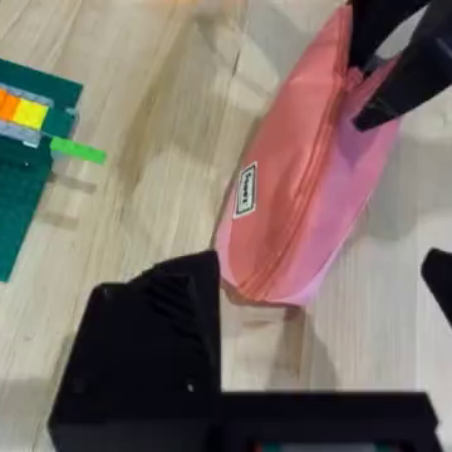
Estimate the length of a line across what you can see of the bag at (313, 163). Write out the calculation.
True size ≈ 16.9 cm
Opposite edges: (238, 297), (362, 76)
Size in pixels = √((362 − 238)² + (297 − 76)²) = 253 px
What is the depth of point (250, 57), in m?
0.41
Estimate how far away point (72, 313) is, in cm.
29.0
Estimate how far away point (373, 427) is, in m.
0.09
